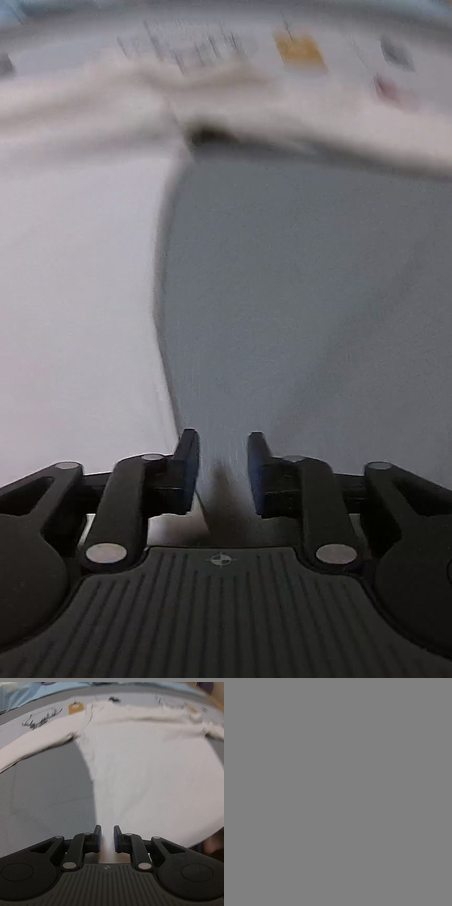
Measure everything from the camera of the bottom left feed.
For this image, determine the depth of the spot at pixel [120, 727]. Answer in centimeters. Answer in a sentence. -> The distance from the camera to the spot at pixel [120, 727] is 37.1 centimeters.
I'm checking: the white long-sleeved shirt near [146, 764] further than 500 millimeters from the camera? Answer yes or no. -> No.
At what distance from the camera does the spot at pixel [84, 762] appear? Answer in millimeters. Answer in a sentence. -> Measured from the camera, the spot at pixel [84, 762] is 304 millimeters away.
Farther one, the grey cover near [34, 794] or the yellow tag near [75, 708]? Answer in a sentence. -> Looking at the grey cover near [34, 794] and the yellow tag near [75, 708], the one further back is the yellow tag.
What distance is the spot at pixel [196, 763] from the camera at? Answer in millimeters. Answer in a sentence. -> Looking through the camera, the spot at pixel [196, 763] is about 320 millimeters away.
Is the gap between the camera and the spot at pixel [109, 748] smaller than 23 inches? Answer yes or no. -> Yes.
